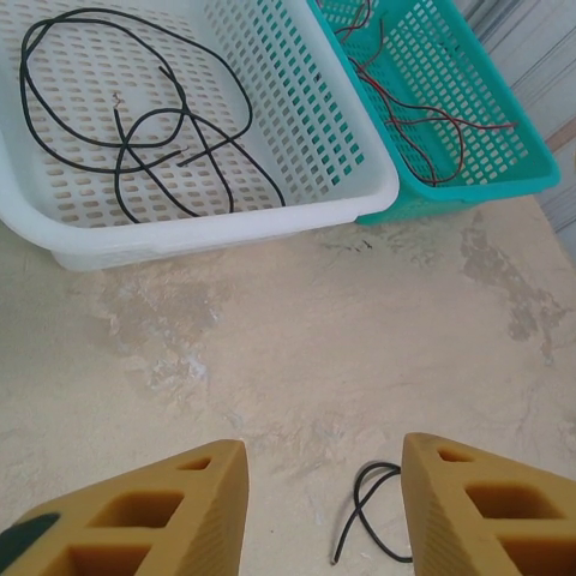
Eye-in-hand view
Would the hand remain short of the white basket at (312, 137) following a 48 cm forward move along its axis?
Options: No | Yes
No
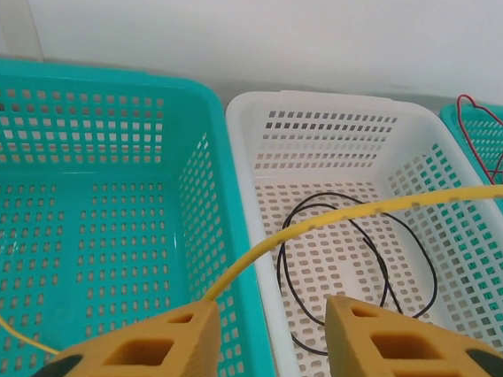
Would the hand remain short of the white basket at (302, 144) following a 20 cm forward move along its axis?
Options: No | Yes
Yes
